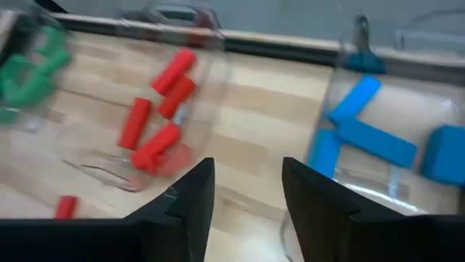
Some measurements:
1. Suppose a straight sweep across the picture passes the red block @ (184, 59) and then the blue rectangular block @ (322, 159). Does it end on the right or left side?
Right.
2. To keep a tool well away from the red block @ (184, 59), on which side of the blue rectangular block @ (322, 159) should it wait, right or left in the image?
Right.
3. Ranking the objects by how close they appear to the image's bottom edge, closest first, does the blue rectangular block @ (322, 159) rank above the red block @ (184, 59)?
Yes.
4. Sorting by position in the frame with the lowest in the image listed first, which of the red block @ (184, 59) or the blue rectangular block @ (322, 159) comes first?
The blue rectangular block.
